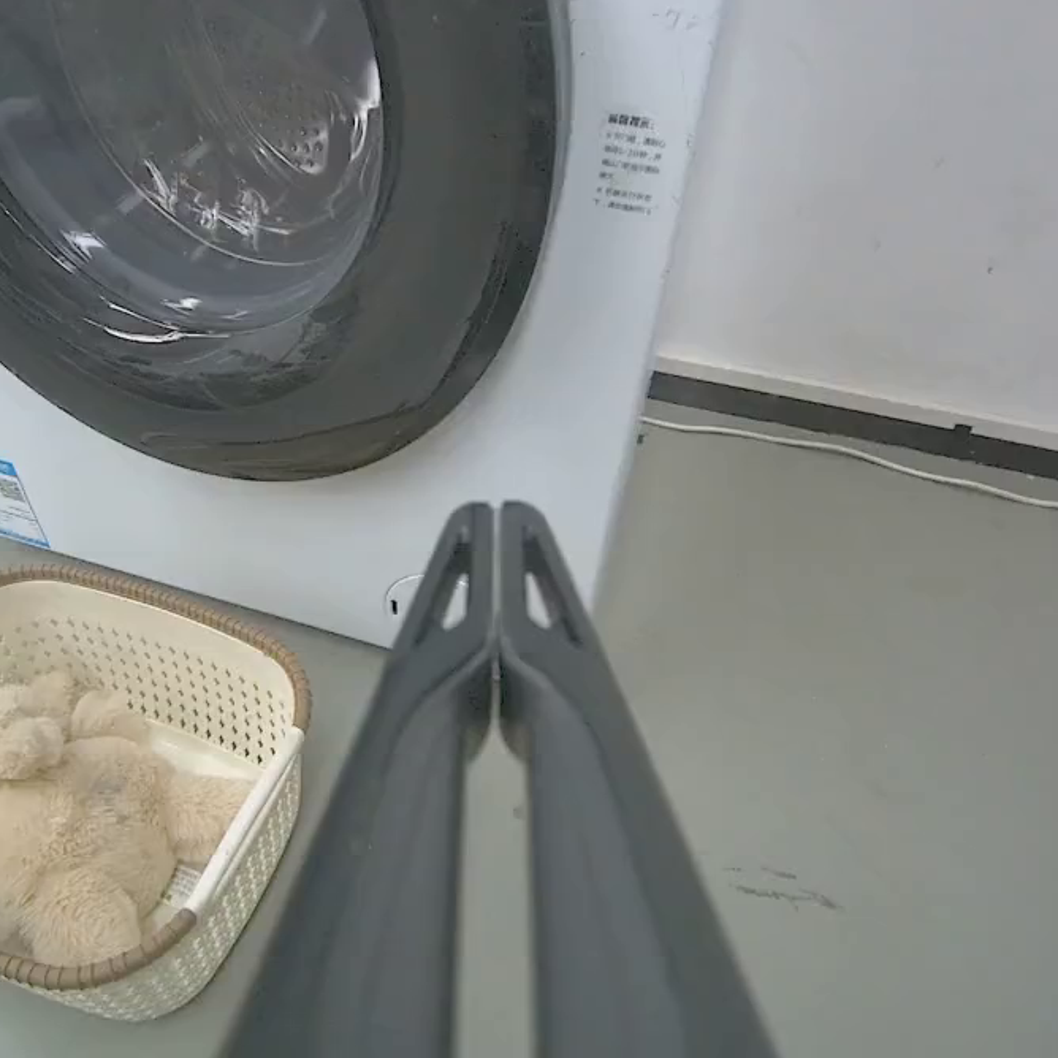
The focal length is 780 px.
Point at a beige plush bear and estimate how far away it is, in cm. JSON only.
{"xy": [83, 838], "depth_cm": 47.2}
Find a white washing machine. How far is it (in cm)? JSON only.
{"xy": [252, 160], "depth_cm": 48.7}
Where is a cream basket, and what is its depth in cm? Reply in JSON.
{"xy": [203, 672], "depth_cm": 58.7}
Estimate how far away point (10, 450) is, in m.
0.68
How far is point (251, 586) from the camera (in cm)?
69.2
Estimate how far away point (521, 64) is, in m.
0.33
